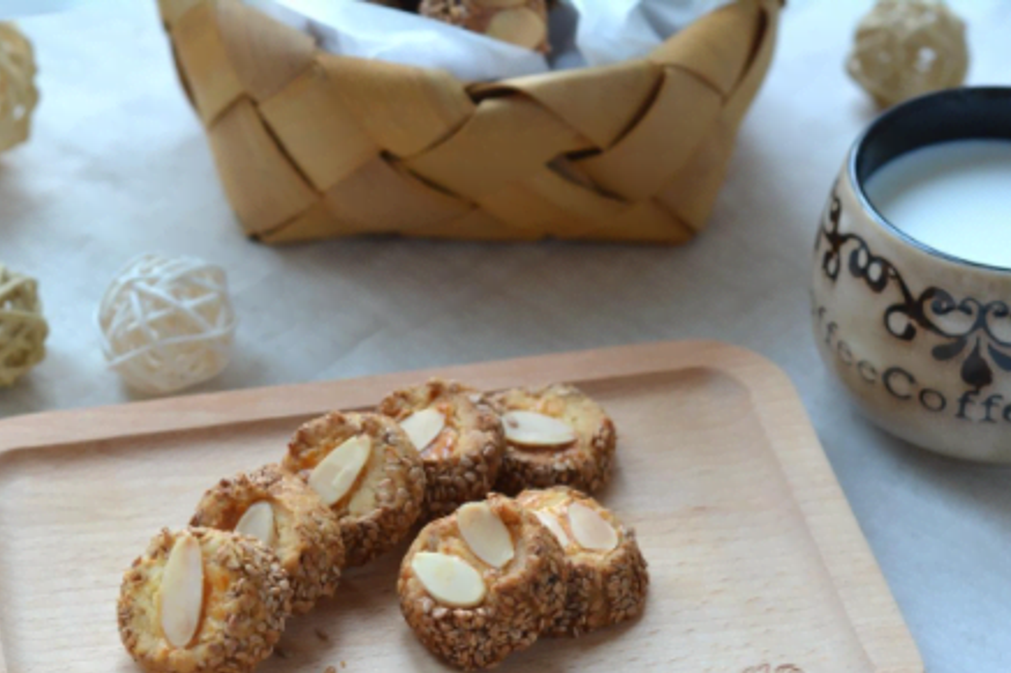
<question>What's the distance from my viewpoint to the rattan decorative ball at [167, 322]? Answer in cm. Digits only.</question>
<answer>61.4</answer>
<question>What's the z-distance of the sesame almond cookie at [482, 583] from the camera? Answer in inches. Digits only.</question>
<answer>21.0</answer>
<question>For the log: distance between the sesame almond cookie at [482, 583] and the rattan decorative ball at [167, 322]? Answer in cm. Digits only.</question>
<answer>13.1</answer>
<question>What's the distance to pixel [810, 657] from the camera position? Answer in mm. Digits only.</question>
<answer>545</answer>
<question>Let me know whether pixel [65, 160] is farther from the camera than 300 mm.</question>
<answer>yes</answer>
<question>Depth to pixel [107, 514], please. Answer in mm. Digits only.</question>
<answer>579</answer>
